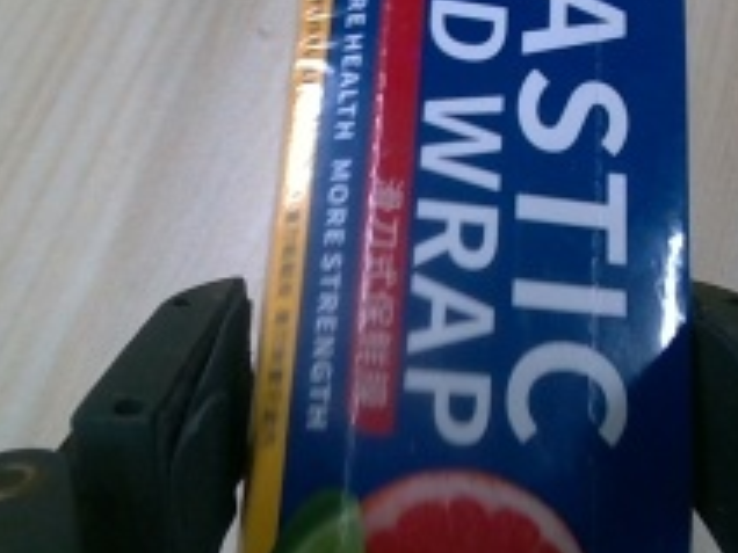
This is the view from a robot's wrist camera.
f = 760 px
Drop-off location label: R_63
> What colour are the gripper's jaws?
The gripper's jaws are black.
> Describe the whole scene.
A glossy, mostly blue box with large white lettering and a picture of cut citrus fruit sits between two dark gripper jaws. Behind it is a pale surface with a wood-like grain. The picture is slightly blurry, and the box runs out of the frame.
> Is pixel (x=179, y=161) in front of pixel (x=447, y=234), as seen from the camera?
No.
> Looking at this photo, is pixel (x=158, y=231) farther from the camera than the box at pixel (x=513, y=217)?
Yes.
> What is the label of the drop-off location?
The drop-off location label is R_63.
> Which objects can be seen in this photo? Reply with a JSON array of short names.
["plastic wrap box", "left gripper jaw", "right gripper jaw", "pale wood-grain surface"]
> Can you tell how far pixel (x=429, y=293) is from the camera?
0.081 meters.
